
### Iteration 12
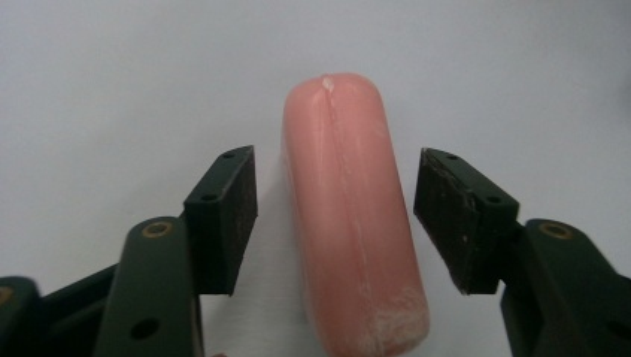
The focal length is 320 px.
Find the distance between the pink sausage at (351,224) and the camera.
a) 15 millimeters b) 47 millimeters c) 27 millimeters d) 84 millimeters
d

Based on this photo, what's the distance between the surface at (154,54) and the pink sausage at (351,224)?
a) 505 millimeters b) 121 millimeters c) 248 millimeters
b

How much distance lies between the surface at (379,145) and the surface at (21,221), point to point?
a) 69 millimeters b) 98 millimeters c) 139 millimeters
c


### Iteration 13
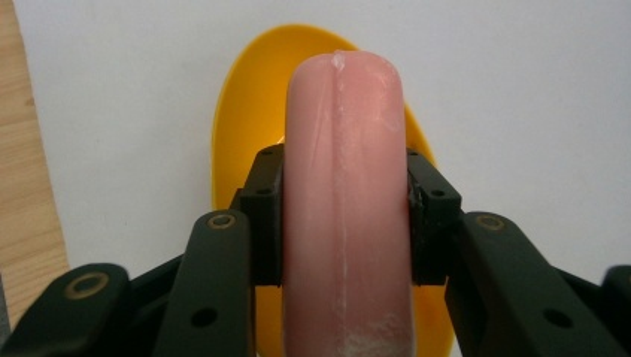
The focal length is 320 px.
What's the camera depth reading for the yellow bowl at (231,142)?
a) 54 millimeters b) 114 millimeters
b

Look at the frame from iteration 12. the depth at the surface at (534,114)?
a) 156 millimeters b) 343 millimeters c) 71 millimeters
a

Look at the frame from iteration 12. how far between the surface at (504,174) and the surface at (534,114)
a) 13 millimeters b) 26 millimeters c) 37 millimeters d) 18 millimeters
c

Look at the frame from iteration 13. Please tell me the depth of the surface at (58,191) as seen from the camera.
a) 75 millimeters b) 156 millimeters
b

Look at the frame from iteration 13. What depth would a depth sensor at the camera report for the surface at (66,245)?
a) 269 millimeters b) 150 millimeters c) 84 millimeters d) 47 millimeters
b

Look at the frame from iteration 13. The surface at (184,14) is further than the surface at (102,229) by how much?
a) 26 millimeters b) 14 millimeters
a

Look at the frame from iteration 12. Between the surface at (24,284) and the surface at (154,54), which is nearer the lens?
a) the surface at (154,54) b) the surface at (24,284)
b

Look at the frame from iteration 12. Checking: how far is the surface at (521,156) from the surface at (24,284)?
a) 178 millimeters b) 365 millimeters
a

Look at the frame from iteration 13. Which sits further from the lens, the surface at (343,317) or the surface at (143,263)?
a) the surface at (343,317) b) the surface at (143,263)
b

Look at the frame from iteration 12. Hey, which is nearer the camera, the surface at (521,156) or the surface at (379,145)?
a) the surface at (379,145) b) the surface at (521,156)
a

